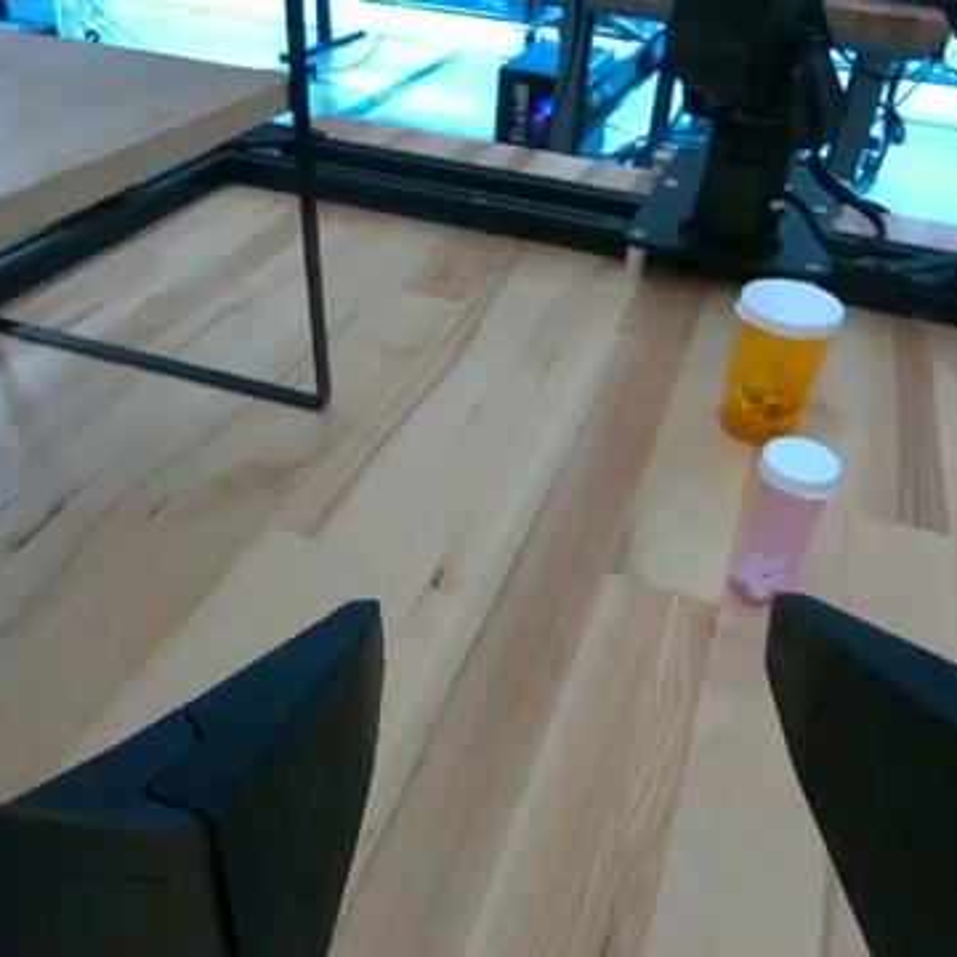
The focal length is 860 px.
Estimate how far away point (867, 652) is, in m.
0.09
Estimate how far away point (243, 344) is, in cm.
45.4
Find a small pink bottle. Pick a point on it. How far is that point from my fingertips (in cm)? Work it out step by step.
Where the fingertips would meet: at (575, 637), depth ~ 11.0 cm
Small pink bottle: at (796, 461), depth ~ 29.5 cm
Ahead = object depth - fingertip depth = 29.5 - 11.0 = 18.5 cm
Right of the fingertips ~ 9.3 cm
Down from the fingertips ~ -2.8 cm
Distance = sqrt(ahead**2 + right**2 + down**2) = sqrt(18.5**2 + 9.3**2 + (-2.8)**2) = 20.9 cm
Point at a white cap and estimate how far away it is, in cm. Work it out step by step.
Location: (785, 307)
Edges: (740, 298), (842, 319)
Span in the image = sqrt((842 - 740)**2 + (319 - 298)**2) = 104 px
Actual span ~ 4.4 cm
Distance = focal length * actual span / span in the image = 860 * 4.4 / 104 = 36.4 cm
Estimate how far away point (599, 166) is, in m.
0.69
